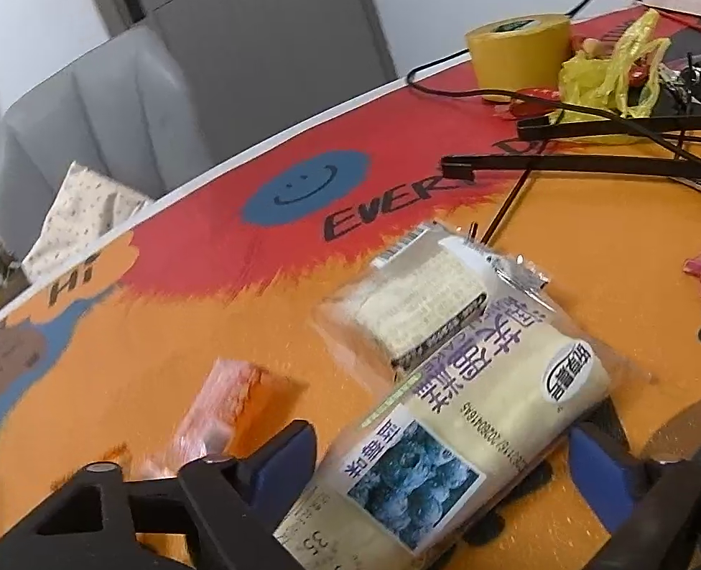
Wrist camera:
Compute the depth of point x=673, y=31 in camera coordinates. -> about 409 millimetres
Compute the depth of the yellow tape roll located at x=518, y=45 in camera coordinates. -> about 339 millimetres
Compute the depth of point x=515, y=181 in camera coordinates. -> about 284 millimetres
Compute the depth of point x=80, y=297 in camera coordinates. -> about 387 millimetres
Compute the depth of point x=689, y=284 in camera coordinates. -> about 185 millimetres
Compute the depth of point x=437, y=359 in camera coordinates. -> about 156 millimetres
